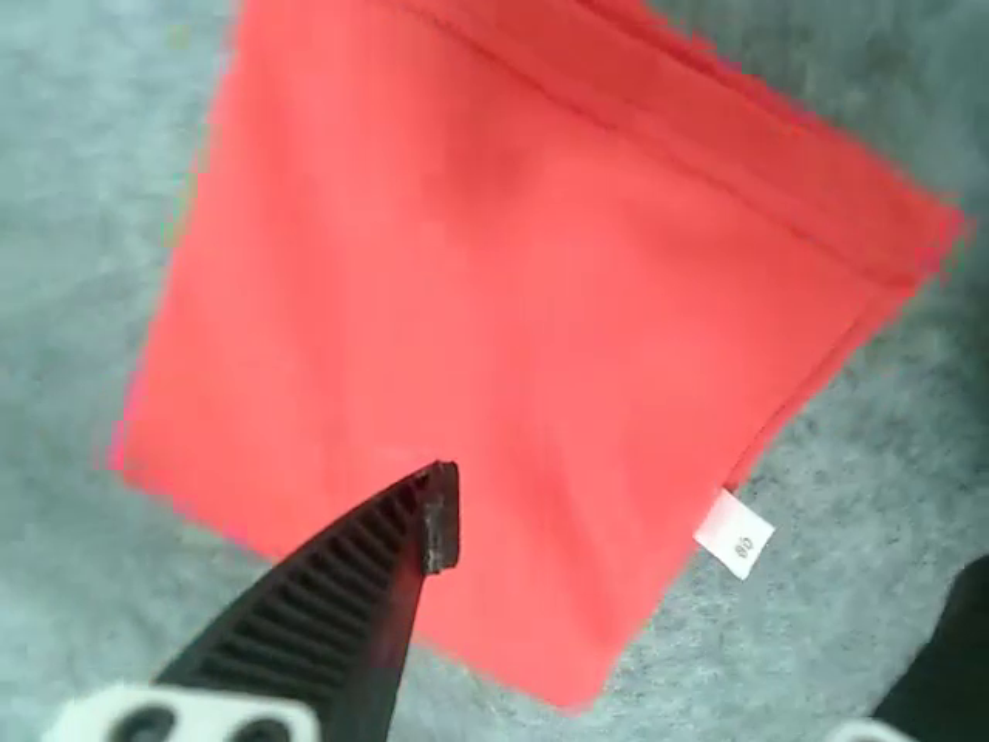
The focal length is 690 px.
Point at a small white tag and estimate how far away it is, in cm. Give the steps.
Location: (736, 535)
Endpoints: (714, 557), (752, 512)
Apparent span = sqrt((752 - 714)^2 + (557 - 512)^2) = 59 px
Actual span: about 1.8 cm
Distance = focal length * actual span / apparent span = 690 * 1.8 / 59 = 21.1 cm
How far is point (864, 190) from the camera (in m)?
0.167
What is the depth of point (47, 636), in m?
0.235
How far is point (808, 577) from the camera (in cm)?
21.0
